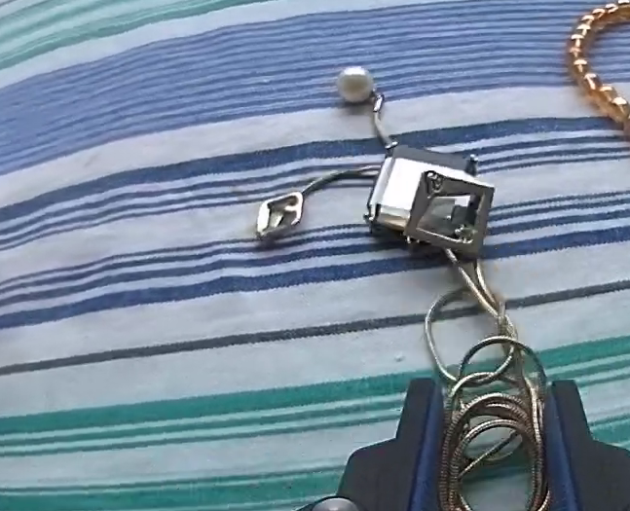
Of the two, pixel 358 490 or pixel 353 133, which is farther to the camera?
pixel 353 133

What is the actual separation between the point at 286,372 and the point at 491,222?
6.6 cm

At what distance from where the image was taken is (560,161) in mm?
159

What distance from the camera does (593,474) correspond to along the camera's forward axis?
0.080 meters

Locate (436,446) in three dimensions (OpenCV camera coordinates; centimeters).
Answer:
(2.0, 3.3, 9.9)

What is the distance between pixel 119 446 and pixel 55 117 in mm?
128

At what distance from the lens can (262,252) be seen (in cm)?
16.0

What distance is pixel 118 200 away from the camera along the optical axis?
7.06 inches

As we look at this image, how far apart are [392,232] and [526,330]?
0.043 meters

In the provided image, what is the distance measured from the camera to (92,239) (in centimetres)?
17.3

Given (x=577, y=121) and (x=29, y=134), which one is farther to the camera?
(x=29, y=134)

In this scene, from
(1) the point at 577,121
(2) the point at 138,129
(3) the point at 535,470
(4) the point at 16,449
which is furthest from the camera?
(2) the point at 138,129

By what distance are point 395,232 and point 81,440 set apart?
99mm

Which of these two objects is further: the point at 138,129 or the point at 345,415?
the point at 138,129

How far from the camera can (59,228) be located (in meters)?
0.178

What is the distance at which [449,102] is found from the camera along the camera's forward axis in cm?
17.7

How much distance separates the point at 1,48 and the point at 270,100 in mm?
156

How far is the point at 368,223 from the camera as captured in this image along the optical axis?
0.158 metres

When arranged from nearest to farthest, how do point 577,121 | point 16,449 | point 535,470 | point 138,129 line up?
point 535,470, point 16,449, point 577,121, point 138,129

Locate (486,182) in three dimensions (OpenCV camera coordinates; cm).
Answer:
(4.7, -2.0, 16.0)

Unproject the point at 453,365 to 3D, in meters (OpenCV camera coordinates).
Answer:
(0.031, 0.026, 0.135)

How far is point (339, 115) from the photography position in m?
0.182

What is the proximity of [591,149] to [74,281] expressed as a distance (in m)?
0.157
